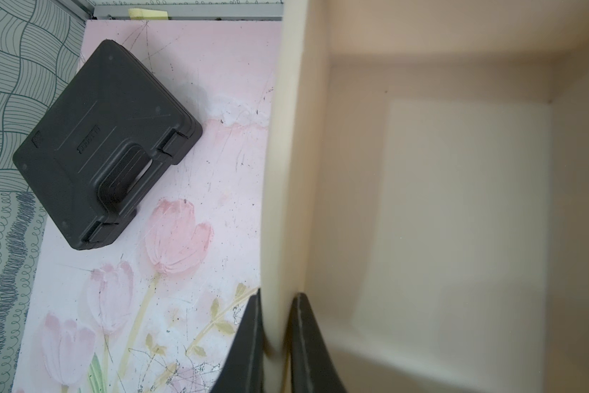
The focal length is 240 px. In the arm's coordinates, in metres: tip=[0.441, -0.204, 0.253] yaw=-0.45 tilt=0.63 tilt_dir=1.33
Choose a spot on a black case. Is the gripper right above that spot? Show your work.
Black case: at (116, 125)
Going straight down, the gripper lands at: (303, 241)
Gap right in the picture ≈ -0.248 m
Gap up in the picture ≈ 0.147 m
Picture right, in the arm's axes = (cos(yaw), sin(yaw)) = (cos(-0.45), sin(-0.45)) = (0.900, -0.435)
Picture up, in the arm's axes = (-sin(yaw), cos(yaw)) = (0.435, 0.900)
Move = gap right × picture right + gap up × picture up = -0.248 × (0.900, -0.435) + 0.147 × (0.435, 0.900) = (-0.159, 0.240) m
Goal = tip + move = (0.441, -0.204) + (-0.159, 0.240) = (0.282, 0.036) m
Distance to move = √((-0.159)² + 0.240²) = 0.288 m
Lined up (within 0.02 m)? 0.288 ≥ 0.02, so no
